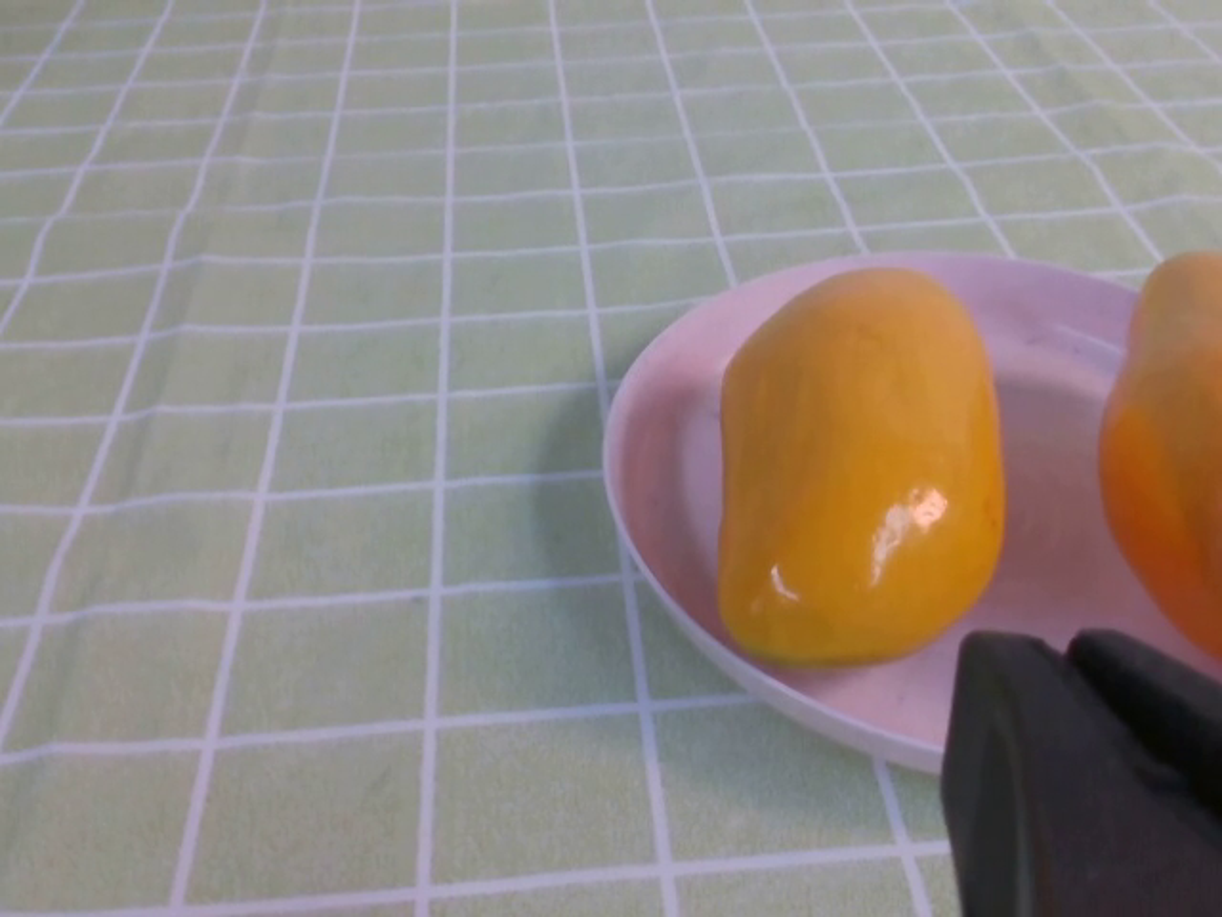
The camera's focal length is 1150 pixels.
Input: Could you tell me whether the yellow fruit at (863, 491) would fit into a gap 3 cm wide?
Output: No.
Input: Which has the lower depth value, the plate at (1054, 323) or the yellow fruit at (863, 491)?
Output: I'd say the yellow fruit.
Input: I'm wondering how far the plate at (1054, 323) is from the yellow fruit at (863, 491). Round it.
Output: I'd say 15 cm.
